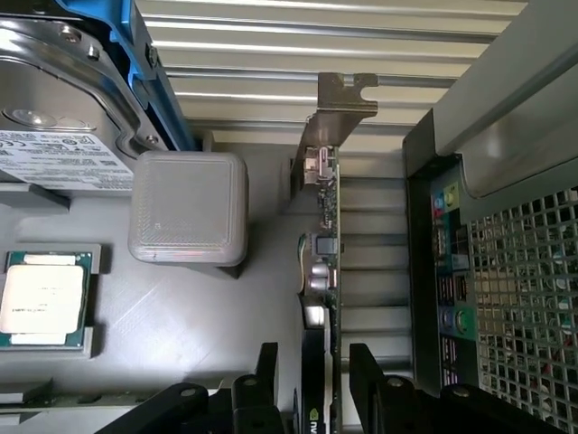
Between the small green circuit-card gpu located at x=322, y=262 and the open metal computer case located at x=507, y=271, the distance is 0.083 m.
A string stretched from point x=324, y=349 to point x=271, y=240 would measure 0.099 m.
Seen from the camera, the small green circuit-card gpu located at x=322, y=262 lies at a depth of 0.151 m.
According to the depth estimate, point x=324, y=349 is 0.141 m from the camera.
